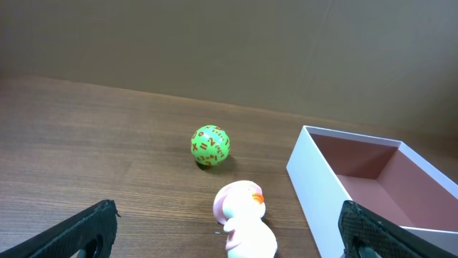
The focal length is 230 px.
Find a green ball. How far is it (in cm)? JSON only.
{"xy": [210, 142], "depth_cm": 35.2}
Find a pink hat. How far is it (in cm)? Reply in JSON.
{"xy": [244, 183], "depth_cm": 29.7}
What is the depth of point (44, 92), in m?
0.478
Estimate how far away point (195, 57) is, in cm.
55.1
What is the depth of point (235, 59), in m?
0.562
